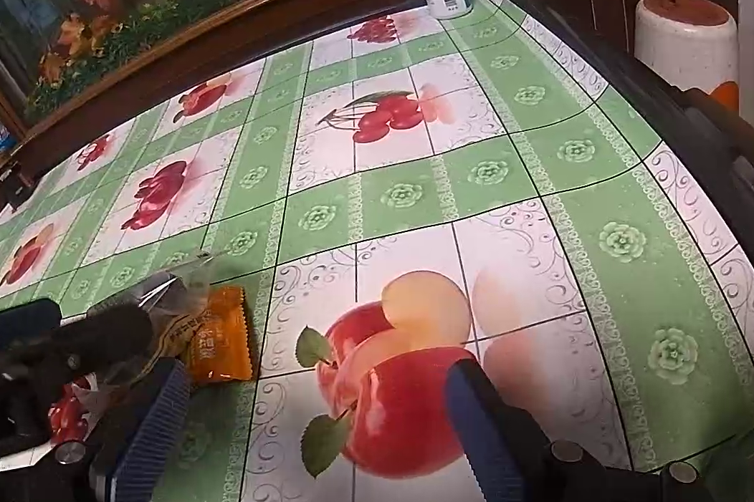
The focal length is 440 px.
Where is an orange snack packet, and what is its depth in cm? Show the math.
Location: (217, 354)
Endpoints: (191, 338), (247, 331)
Size in pixels = sqrt((247 - 191)**2 + (338 - 331)**2) = 56 px
Actual size ~ 2.7 cm
Depth = focal length * actual size / size in pixels = 440 * 2.7 / 56 = 21.2 cm
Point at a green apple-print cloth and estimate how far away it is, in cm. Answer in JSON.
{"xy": [468, 150], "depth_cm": 23.9}
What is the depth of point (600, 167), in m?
0.186
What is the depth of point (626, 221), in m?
0.160
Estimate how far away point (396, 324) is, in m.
0.179
